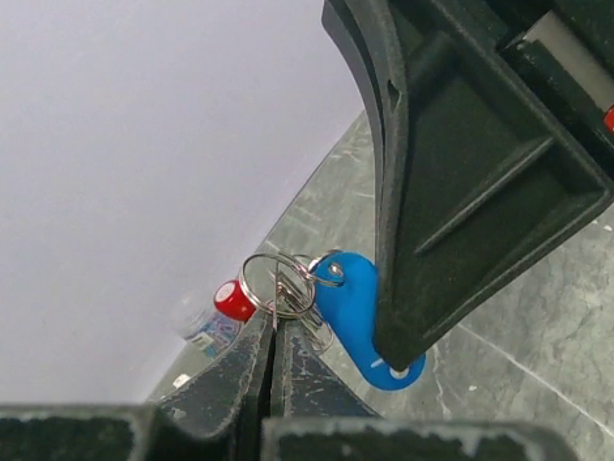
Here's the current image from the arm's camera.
<question>Is the surface at x=285, y=48 more in the foreground than the surface at x=404, y=338? Reply YES or NO.</question>
<answer>NO.</answer>
<question>Figure out the depth difference between the surface at x=261, y=129 and the closer surface at x=460, y=158
No need to be exact.</question>
<answer>54 centimeters.</answer>
<question>Are the camera and the surface at x=18, y=136 more than 20 centimeters apart? Reply YES or NO.</question>
<answer>YES.</answer>
<question>Are the camera and the surface at x=508, y=238 separated by more than 30 centimeters? Reply YES or NO.</question>
<answer>NO.</answer>
<question>Tell me the distance between the camera and the surface at x=598, y=389. No need to be exact.</question>
<answer>31 centimeters.</answer>
